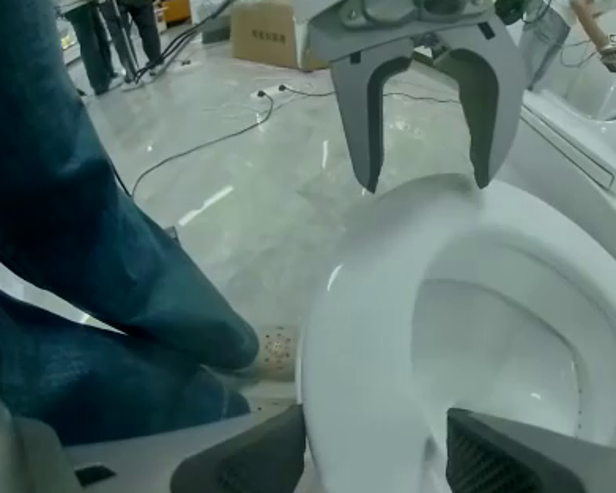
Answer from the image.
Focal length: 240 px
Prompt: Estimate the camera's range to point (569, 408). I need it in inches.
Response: 5.8

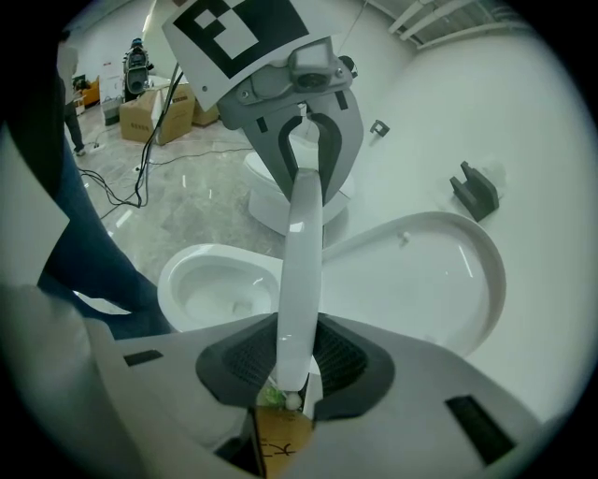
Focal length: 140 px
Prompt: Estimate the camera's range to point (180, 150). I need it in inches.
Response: 42.6

